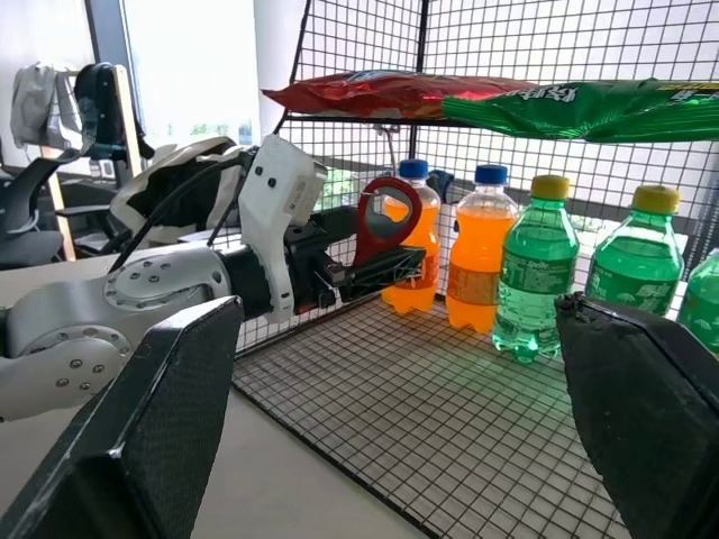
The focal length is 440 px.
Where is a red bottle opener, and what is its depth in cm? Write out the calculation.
Location: (380, 233)
Edges: (385, 249), (392, 178)
Apparent span = sqrt((392 - 385)^2 + (249 - 178)^2) = 71 px
Real span: about 5.1 cm
Distance = focal length * real span / apparent span = 440 * 5.1 / 71 = 31.6 cm
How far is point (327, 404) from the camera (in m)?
0.313
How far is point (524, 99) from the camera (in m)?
0.209
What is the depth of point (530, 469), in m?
0.264
